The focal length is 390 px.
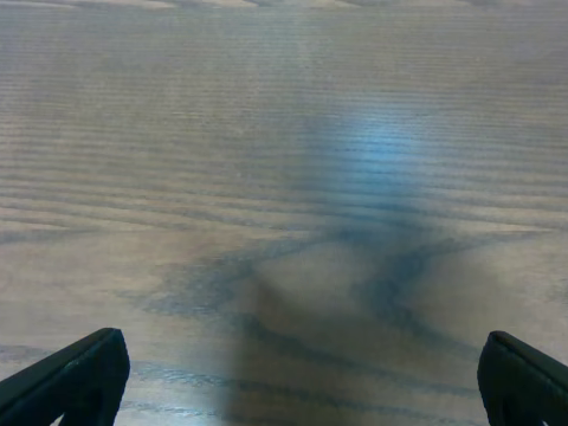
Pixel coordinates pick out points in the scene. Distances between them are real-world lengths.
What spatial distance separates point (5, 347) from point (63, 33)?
0.214 m

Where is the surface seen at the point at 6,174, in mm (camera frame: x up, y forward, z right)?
(23, 232, -163)

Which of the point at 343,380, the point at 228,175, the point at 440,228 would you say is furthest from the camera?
the point at 228,175

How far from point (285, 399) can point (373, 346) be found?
4.7cm

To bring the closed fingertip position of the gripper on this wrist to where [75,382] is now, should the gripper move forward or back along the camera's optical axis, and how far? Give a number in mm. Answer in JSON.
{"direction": "back", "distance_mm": 18}

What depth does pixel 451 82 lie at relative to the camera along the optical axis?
0.243 meters

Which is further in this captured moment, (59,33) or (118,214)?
(59,33)

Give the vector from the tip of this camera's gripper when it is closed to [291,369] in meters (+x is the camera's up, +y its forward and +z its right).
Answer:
(-0.039, 0.083, 0.001)

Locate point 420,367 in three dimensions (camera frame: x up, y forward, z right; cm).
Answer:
(-7.2, 17.5, 6.4)

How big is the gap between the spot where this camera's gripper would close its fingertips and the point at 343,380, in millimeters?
94

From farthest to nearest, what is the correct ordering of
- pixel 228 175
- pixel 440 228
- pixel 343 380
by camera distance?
pixel 228 175
pixel 440 228
pixel 343 380

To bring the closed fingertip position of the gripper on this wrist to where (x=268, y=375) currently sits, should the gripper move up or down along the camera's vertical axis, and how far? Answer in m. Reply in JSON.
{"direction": "down", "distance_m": 0.041}

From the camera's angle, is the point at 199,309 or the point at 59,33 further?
the point at 59,33

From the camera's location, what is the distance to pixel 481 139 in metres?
0.224

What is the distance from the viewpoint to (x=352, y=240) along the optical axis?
0.665 ft

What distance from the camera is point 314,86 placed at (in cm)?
24.7

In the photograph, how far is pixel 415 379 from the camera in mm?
173

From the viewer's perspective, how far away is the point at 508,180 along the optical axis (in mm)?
212

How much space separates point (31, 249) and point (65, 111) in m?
0.092

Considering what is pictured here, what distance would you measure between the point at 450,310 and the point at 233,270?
0.110 metres

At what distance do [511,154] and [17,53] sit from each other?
1.091 feet

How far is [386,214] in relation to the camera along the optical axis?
0.681 ft

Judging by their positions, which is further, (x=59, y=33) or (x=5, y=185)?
(x=59, y=33)

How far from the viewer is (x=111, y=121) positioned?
0.244 meters

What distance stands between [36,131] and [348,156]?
19.4cm

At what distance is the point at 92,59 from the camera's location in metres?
0.267

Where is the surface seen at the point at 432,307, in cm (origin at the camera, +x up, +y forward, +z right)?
(-4.6, 18.6, 7.3)
